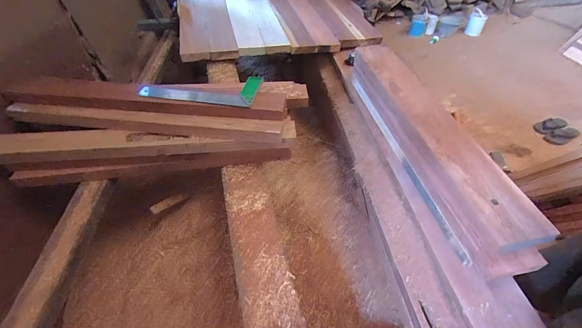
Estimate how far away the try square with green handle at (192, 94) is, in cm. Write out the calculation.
Edge pixels: (138, 94), (261, 85)
Actual span ≈ 32.1 cm
Apparent span = √((261 − 138)² + (94 − 85)²) = 123 px
Focal length ≈ 280 px
Distance = focal length × actual span ÷ apparent span = 280 × 32.1 ÷ 123 = 73.1 cm
